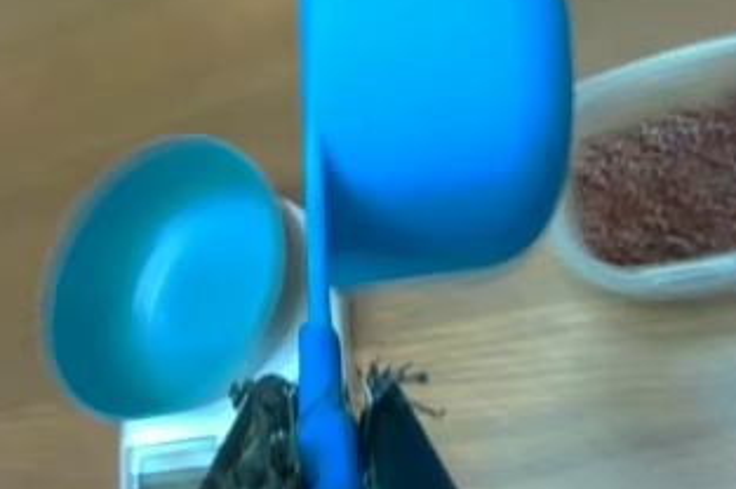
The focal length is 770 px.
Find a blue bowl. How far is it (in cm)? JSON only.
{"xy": [165, 259], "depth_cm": 51.4}
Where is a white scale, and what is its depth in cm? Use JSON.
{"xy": [172, 440], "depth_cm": 47.7}
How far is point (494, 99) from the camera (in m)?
0.11
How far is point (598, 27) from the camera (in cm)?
49.8
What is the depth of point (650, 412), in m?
0.39
